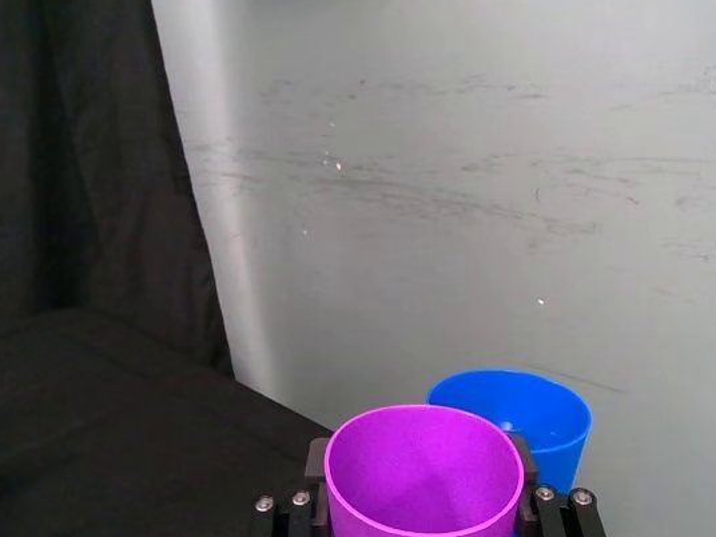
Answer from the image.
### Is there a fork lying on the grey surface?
No, no fork there.

### Tell me by how much the spot at x=568, y=281 is farther from the camera than the spot at x=683, y=83.
~12.6 centimeters

### Camera distance of the smooth purple plastic tumbler located at x=421, y=478?
~15.7 centimeters

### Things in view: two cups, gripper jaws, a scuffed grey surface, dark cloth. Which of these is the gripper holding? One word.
Cup

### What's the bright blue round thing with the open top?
It's a blue plastic cup.

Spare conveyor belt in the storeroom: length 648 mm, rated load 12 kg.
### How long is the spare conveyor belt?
648 mm

